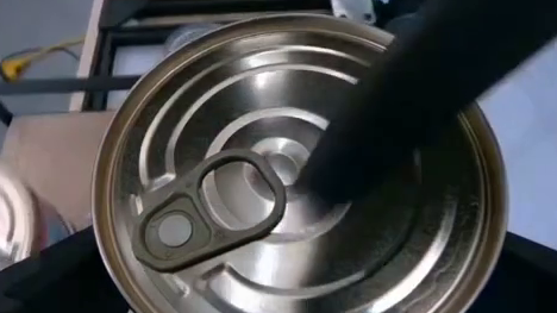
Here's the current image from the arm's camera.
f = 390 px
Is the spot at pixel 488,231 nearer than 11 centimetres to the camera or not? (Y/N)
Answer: Y.
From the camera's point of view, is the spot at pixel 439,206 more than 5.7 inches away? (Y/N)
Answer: N.
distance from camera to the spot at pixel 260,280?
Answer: It's about 7.8 centimetres away.
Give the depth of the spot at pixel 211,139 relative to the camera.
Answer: Roughly 9.0 centimetres.
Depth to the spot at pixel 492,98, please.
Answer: Depth: 46.0 centimetres.
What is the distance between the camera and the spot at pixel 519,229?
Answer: 38.3 centimetres from the camera.
